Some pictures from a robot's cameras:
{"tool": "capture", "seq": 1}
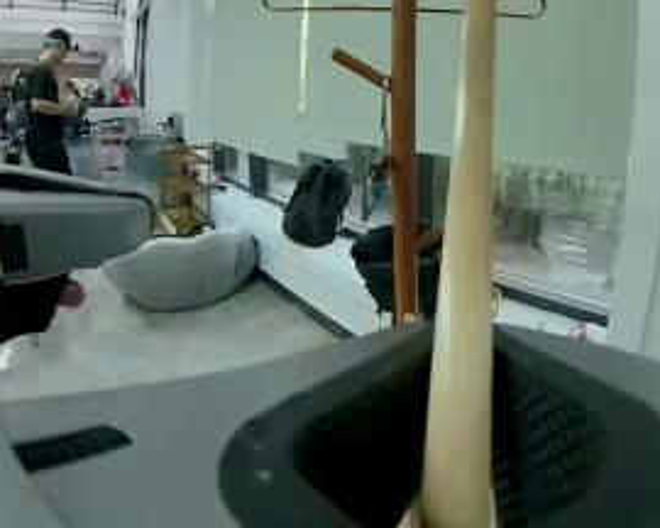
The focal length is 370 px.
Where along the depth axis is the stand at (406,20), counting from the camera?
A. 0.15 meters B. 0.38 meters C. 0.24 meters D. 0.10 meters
B. 0.38 meters
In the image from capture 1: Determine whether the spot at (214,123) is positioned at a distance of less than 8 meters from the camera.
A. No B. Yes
B. Yes
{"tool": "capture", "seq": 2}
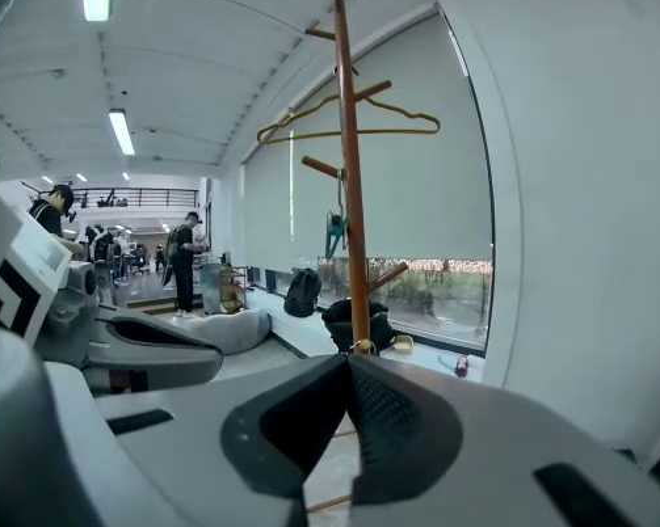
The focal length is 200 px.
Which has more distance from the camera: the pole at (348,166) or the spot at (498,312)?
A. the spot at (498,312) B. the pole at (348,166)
A. the spot at (498,312)
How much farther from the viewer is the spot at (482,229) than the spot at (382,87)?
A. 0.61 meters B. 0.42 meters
B. 0.42 meters
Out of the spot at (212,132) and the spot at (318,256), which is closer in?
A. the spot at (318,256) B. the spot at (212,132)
A. the spot at (318,256)
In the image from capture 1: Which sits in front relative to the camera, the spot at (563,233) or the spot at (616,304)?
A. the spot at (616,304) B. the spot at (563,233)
A. the spot at (616,304)
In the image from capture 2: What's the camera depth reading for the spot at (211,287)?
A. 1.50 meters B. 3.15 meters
B. 3.15 meters
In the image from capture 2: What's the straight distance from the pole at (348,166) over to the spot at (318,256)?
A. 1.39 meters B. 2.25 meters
A. 1.39 meters
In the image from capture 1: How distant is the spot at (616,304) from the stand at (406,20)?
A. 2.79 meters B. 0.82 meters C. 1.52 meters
B. 0.82 meters
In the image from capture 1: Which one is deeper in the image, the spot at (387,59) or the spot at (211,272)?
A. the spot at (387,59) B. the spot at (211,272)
B. the spot at (211,272)
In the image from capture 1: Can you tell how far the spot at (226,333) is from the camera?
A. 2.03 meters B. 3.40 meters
A. 2.03 meters
